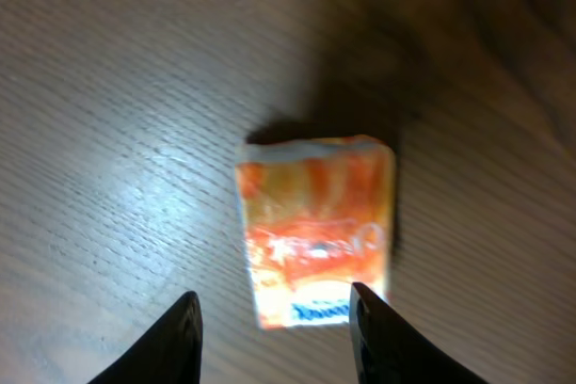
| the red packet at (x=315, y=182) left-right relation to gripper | Right. |
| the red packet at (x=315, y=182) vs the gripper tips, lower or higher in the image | Higher. |
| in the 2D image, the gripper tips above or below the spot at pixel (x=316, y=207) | Below. |
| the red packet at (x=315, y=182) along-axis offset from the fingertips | 0.03m. |
